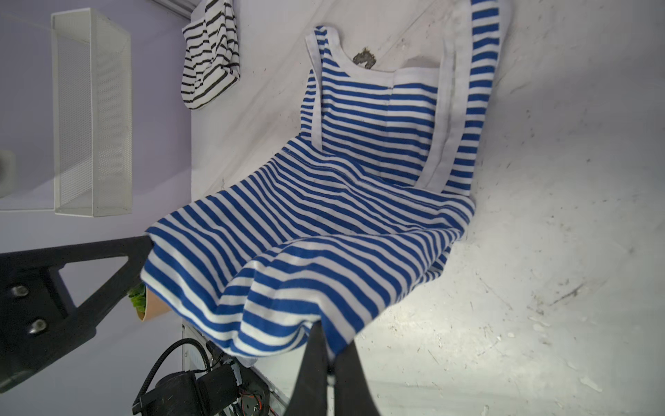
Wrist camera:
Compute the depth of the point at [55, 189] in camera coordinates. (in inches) 17.6 inches
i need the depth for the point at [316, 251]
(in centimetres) 12.1 centimetres
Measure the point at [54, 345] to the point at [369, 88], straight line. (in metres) 0.295 metres
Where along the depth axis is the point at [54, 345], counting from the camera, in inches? 5.1 inches
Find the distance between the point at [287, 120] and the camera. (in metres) 0.345 metres
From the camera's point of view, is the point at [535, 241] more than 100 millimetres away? yep
